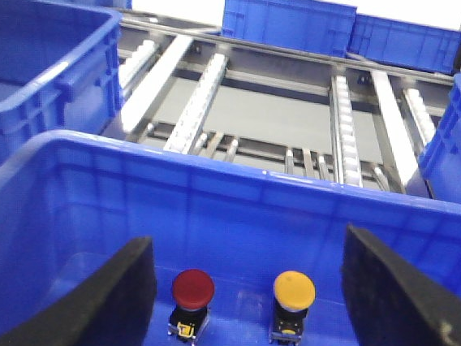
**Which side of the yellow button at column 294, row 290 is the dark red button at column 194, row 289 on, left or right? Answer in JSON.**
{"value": "left"}

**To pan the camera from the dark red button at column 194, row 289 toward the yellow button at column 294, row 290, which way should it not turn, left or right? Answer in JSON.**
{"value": "left"}

